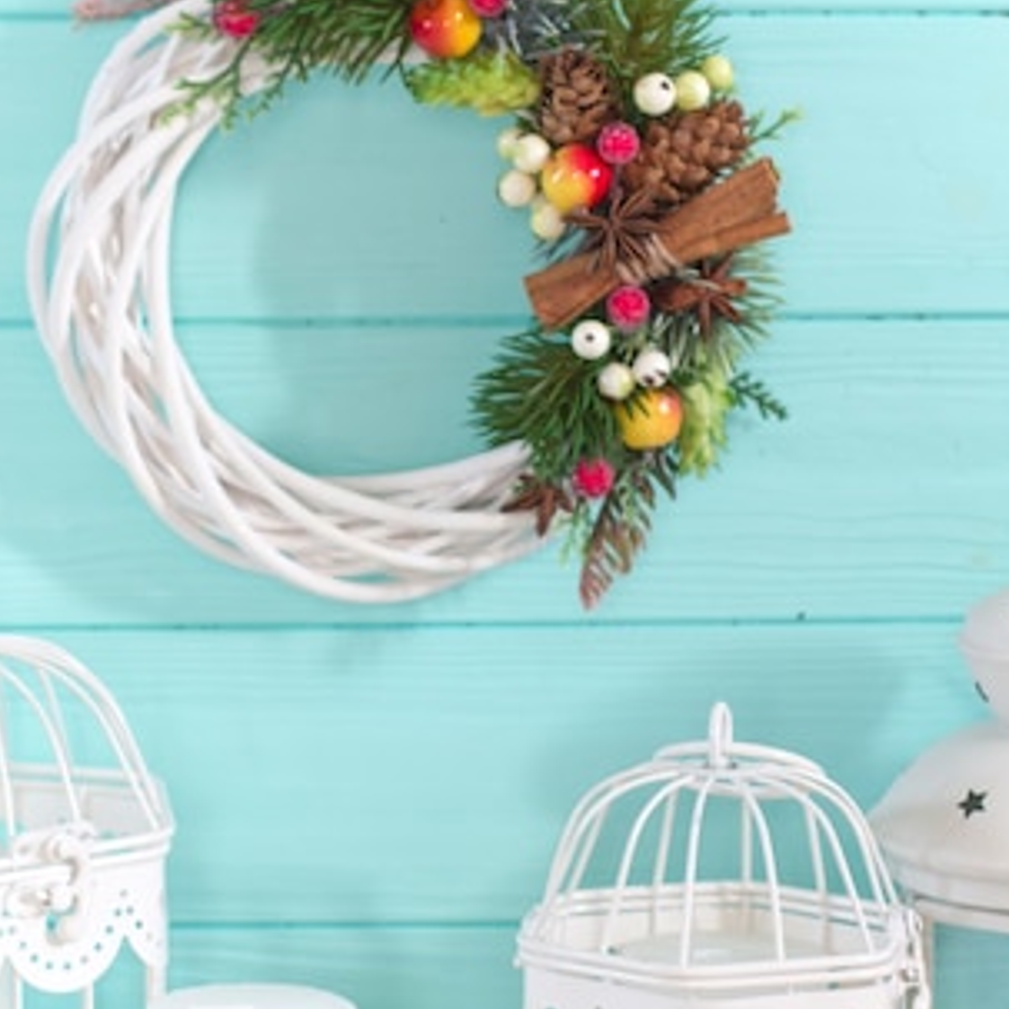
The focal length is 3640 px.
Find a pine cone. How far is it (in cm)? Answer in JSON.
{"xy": [687, 154], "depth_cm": 121.0}
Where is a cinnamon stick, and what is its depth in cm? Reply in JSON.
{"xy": [677, 238], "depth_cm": 121.2}
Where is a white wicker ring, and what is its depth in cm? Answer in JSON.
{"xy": [161, 387], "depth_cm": 122.8}
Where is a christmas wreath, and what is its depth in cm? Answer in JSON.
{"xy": [564, 151], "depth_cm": 121.5}
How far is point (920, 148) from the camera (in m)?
1.28
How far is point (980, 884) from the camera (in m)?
1.18
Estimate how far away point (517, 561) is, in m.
1.29
